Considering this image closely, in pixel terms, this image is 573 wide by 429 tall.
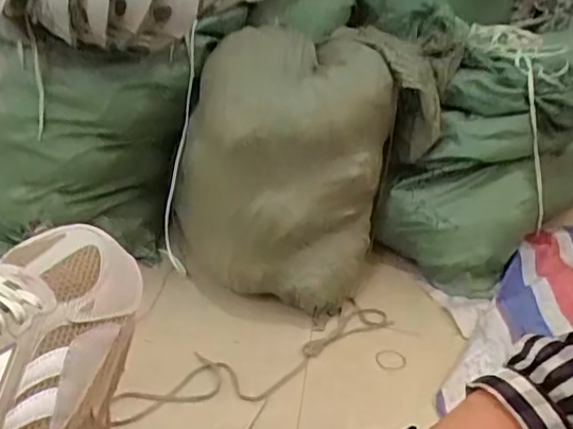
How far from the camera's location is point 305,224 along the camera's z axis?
41.52 inches

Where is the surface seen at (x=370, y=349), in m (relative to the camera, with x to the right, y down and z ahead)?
(0.145, 0.232, 1.033)

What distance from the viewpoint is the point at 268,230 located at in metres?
1.06

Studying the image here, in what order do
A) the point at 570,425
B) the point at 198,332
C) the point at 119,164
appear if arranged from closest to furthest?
the point at 570,425
the point at 198,332
the point at 119,164

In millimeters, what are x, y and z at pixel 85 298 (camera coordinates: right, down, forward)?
(-129, 54, 387)

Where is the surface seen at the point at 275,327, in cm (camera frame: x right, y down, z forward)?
(-2.0, 20.4, 108.8)

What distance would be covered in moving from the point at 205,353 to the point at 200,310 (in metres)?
0.09

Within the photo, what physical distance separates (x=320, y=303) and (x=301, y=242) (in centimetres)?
11.5

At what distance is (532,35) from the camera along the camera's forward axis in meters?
1.12

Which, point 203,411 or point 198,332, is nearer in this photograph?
point 203,411

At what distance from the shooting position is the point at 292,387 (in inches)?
38.72

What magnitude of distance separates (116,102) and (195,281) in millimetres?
416

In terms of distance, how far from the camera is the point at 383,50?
45.41 inches

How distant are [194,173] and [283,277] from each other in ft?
0.96

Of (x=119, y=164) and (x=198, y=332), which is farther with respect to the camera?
(x=119, y=164)

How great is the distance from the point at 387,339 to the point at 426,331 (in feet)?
0.23

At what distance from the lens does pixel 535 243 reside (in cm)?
117.0

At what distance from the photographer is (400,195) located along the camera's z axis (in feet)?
3.74

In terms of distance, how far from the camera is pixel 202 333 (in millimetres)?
1074

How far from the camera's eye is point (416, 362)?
3.301ft

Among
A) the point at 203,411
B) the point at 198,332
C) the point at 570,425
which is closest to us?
the point at 570,425

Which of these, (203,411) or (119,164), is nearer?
(203,411)

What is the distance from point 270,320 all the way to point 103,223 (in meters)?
0.44
